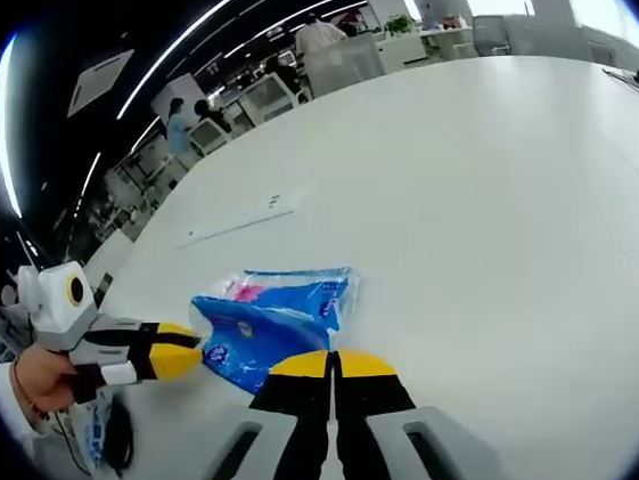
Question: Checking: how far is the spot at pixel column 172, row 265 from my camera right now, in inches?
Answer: ~14.3 in

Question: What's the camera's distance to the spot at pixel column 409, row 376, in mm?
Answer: ~114 mm

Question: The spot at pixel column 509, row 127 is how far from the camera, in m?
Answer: ~0.206 m

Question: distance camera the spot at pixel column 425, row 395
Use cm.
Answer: ~10.3 cm

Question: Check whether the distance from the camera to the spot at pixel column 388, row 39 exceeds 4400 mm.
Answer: nope

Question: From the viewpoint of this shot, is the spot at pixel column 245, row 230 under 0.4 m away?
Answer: yep

